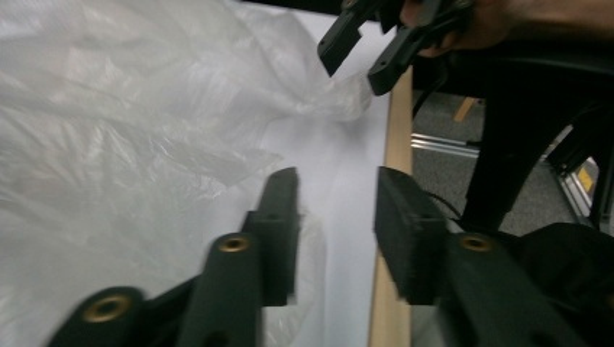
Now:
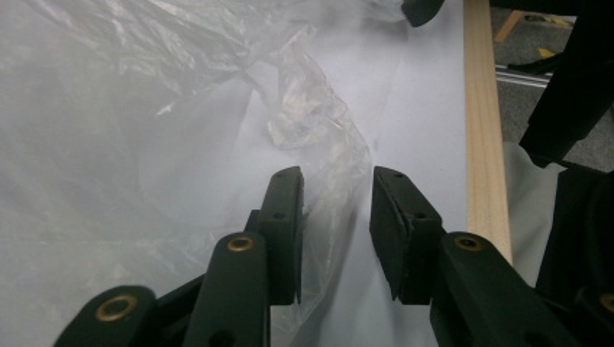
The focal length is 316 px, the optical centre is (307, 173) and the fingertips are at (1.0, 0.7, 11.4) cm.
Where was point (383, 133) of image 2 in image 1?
[327, 216]
